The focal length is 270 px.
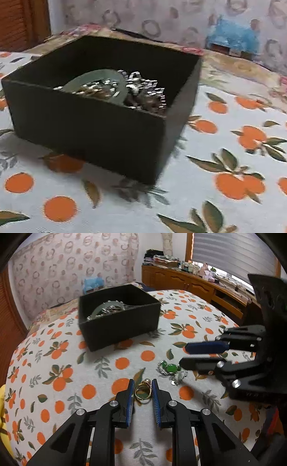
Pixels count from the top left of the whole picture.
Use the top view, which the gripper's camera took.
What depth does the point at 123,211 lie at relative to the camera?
164mm

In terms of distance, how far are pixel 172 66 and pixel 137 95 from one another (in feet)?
0.168

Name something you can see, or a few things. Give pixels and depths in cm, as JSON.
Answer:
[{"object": "black box", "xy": [90, 127], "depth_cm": 17.7}]

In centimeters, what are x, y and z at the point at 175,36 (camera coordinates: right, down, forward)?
(27.7, -62.9, 207.0)

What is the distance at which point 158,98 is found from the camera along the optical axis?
0.251 metres

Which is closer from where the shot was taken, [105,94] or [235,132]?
[105,94]

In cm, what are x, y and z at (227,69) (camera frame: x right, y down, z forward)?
(40.0, -23.5, 123.1)

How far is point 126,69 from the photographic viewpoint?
28.3 cm

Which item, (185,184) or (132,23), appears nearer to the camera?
(185,184)

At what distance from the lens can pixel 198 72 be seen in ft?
0.787

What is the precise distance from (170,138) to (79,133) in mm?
62

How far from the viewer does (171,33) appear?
206.9cm

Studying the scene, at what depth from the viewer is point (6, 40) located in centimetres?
114.3

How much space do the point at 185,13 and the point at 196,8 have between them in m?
0.094

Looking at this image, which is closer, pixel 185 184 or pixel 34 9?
pixel 185 184

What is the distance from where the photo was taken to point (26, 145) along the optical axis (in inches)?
8.18

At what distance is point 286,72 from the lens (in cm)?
186.5

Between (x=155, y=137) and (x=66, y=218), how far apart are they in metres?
0.074
